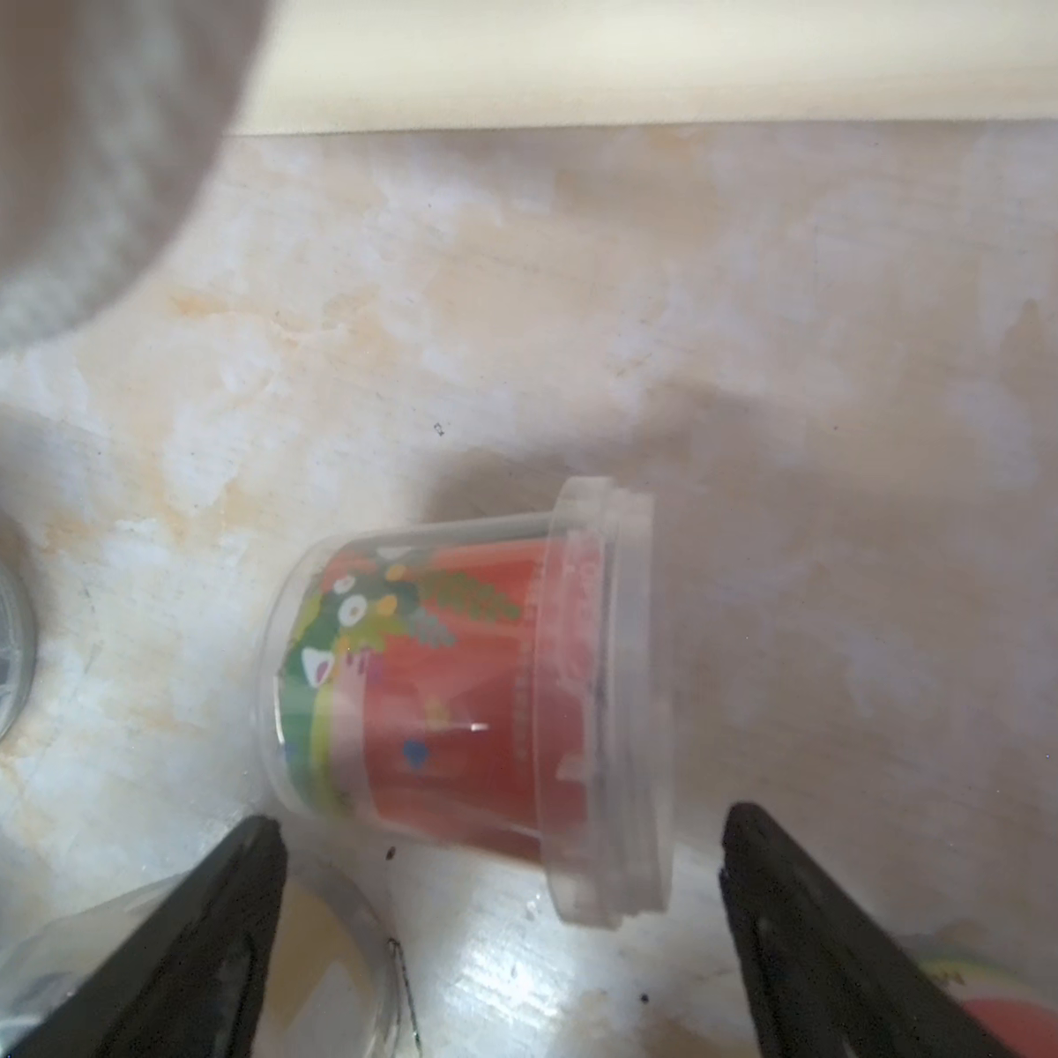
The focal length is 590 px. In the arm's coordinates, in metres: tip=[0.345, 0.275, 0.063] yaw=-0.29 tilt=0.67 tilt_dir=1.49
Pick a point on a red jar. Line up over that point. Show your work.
Red jar: at (474, 706)
Going straight down, the gripper lands at: (543, 782)
Error right in the image ≈ -0.005 m
Error up in the image ≈ 0.021 m
Image right, in the arm's axes = (cos(yaw), sin(yaw)) = (cos(-0.29), sin(-0.29)) = (0.958, -0.286)
Image up, in the arm's axes = (-sin(yaw), cos(yaw)) = (0.286, 0.958)
Move = error right × image right + error up × image up = -0.005 × (0.958, -0.286) + 0.021 × (0.286, 0.958) = (0.001, 0.022) m
Goal = tip + move = (0.345, 0.275) + (0.001, 0.022) = (0.346, 0.297) m
Distance to move = √(0.001² + 0.022²) = 0.022 m
Lined up before moving (within 0.02 m)? 0.022 ≥ 0.02, so no
